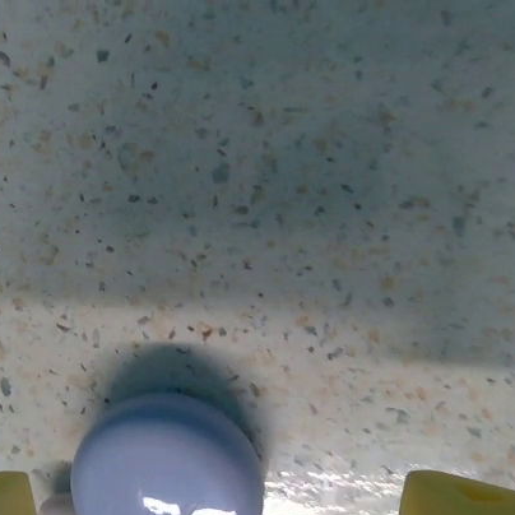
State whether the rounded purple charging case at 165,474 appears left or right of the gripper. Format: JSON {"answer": "left"}
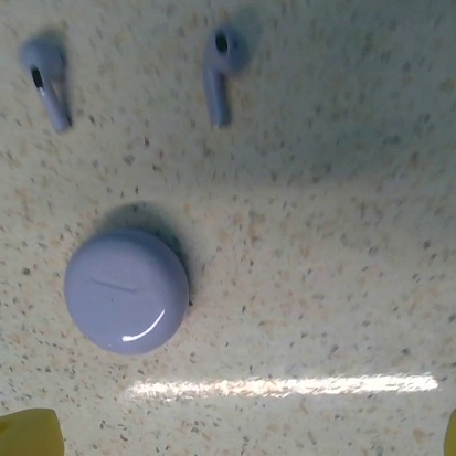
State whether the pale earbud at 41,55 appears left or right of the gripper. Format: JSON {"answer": "left"}
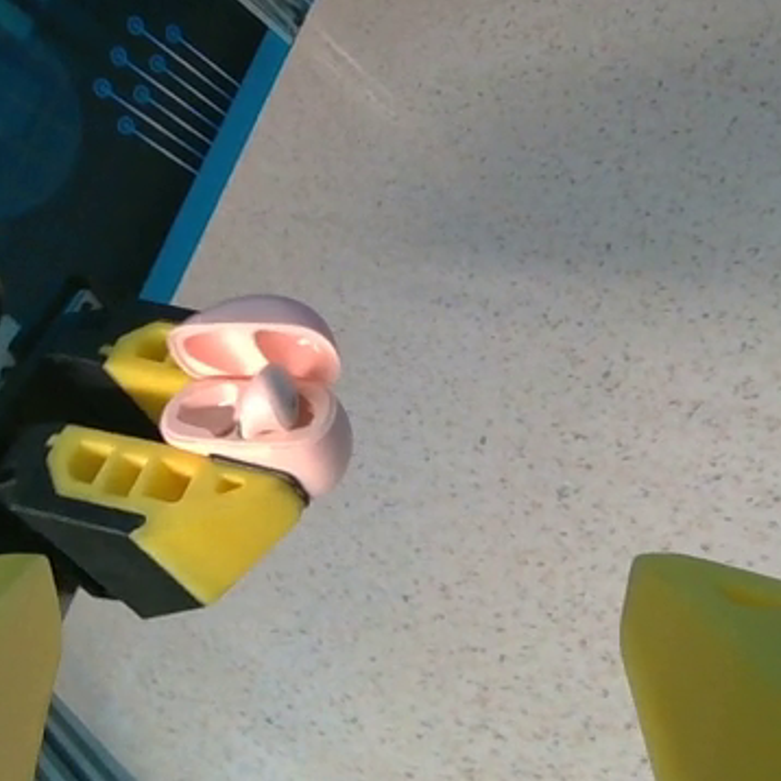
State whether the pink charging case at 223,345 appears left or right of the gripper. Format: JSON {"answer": "left"}
